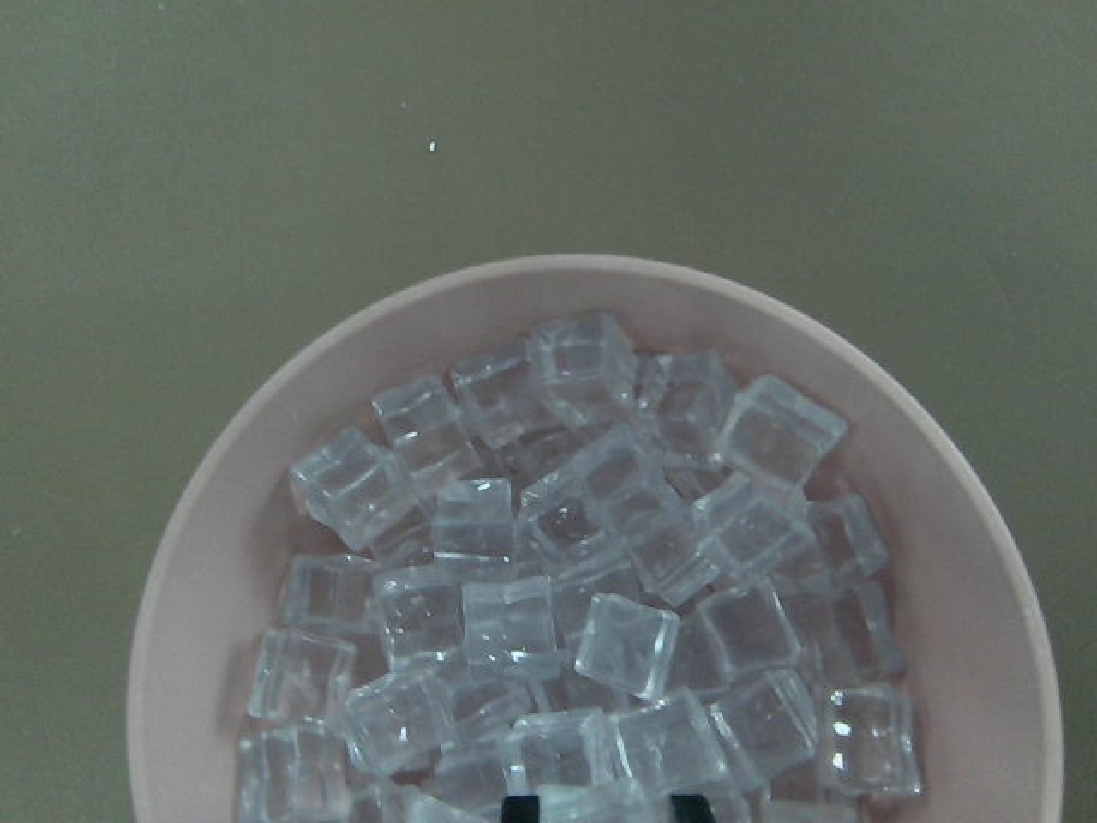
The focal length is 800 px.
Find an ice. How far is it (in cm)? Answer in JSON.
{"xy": [626, 647], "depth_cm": 20.9}
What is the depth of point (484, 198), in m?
0.286
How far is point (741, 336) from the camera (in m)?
0.191
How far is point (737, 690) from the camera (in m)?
0.209
